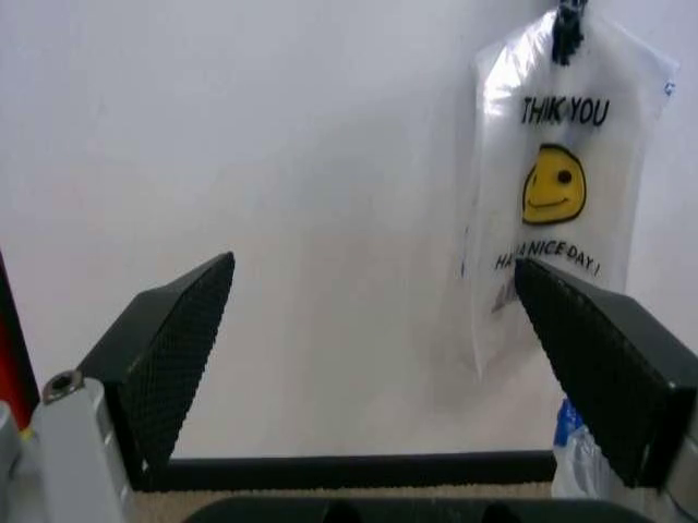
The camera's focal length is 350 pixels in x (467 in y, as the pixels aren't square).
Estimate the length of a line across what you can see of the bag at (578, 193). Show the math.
Physical span ≈ 18.4 cm
Edges: (472, 188), (636, 197)
Apparent span = √((636 - 472)² + (197 - 188)²) = 164 px
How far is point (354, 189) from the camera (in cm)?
50.2
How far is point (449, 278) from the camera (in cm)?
54.2
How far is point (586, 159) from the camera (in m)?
0.460
